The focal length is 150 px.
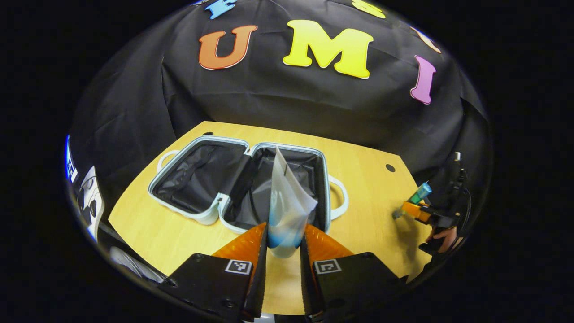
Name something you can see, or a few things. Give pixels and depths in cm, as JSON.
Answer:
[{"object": "suitcase", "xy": [197, 179], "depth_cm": 31.8}, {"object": "tabletop", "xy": [372, 179], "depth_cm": 45.5}, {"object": "white handle", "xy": [345, 204], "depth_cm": 34.1}]

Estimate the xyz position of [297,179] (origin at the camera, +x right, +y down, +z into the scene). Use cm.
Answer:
(3.1, 5.4, 40.3)

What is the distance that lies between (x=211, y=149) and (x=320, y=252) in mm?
460

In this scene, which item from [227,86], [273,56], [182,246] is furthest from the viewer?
[227,86]

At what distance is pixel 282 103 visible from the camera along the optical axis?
1.788 feet

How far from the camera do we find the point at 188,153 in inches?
14.92

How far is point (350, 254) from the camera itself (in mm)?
74

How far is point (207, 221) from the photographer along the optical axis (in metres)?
0.248

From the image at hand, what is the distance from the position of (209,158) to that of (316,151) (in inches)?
13.23

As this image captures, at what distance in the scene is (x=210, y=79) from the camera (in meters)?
0.488

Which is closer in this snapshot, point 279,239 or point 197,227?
point 279,239

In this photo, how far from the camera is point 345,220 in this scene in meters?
0.322

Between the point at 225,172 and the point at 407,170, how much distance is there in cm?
78.0

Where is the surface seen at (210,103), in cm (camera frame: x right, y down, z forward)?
(-38.3, -33.9, 58.0)

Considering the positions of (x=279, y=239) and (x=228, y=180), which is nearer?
(x=279, y=239)

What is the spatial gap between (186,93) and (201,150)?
477 mm

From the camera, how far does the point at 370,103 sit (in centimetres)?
46.4

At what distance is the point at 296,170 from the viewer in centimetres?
43.3
